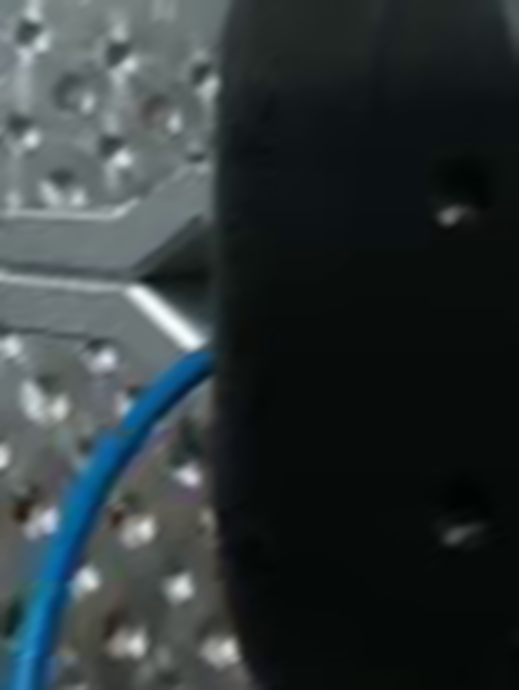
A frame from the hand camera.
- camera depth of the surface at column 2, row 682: 10in.
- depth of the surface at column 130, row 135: 11in.
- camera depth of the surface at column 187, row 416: 11in.
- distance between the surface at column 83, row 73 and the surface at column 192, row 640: 4in.
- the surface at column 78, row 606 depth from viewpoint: 11in.
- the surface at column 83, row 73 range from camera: 11in.
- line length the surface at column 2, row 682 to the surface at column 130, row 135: 4in.
